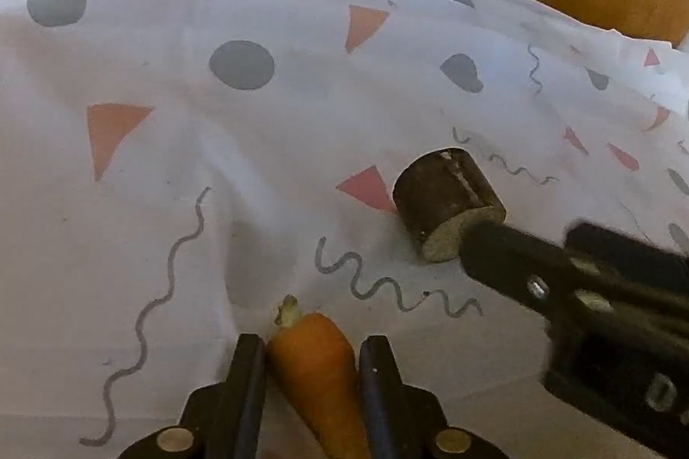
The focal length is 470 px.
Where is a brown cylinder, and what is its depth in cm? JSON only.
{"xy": [446, 203], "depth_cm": 15.4}
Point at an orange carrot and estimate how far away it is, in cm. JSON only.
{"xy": [323, 394], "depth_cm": 11.2}
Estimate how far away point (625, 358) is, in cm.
6.5
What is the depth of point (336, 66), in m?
0.23
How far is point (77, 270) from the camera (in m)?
0.12
